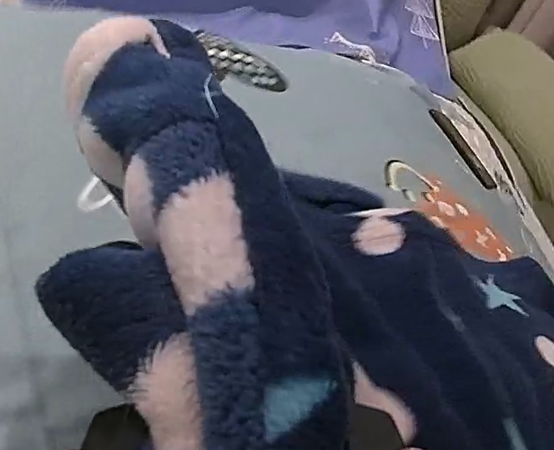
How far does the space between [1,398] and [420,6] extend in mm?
1143

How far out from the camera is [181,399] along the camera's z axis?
8.7 cm

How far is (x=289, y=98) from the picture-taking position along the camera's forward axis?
0.49m

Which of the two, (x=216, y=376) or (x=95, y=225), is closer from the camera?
(x=216, y=376)

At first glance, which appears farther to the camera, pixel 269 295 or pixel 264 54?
pixel 264 54

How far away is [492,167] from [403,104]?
25.3cm

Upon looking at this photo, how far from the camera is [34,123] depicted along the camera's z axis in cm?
30.4

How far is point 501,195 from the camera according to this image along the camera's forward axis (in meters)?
0.73

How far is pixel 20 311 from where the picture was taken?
21.2 cm

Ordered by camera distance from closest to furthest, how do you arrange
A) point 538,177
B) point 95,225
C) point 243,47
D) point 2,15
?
1. point 95,225
2. point 2,15
3. point 243,47
4. point 538,177

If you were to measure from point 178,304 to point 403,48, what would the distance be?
1.03 m

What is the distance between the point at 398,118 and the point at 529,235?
262 mm

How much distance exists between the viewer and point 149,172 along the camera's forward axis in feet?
0.34

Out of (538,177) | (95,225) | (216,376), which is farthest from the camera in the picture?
(538,177)

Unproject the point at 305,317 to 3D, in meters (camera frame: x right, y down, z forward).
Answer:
(0.005, 0.017, 0.093)

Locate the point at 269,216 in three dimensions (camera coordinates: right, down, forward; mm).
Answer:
(-1, -2, 102)

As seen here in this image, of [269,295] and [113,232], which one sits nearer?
[269,295]

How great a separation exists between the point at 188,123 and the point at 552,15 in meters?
1.55

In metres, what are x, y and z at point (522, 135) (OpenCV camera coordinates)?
(0.583, -0.214, 1.106)

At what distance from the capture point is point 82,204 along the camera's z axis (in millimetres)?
275

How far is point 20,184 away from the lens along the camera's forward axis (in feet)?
0.86

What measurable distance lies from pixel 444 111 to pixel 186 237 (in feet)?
2.74

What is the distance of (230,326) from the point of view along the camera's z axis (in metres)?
0.09
